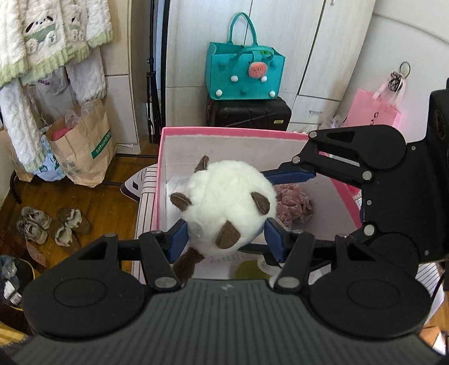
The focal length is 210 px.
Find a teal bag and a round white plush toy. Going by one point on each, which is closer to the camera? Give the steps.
Teal bag: at (247, 72), depth ≈ 72.1 cm
Round white plush toy: at (226, 202), depth ≈ 14.9 cm
Compare the depths: 14.9 < 72.1
Answer: round white plush toy
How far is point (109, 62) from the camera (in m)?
0.79
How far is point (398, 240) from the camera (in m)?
0.09
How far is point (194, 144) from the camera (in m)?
0.26
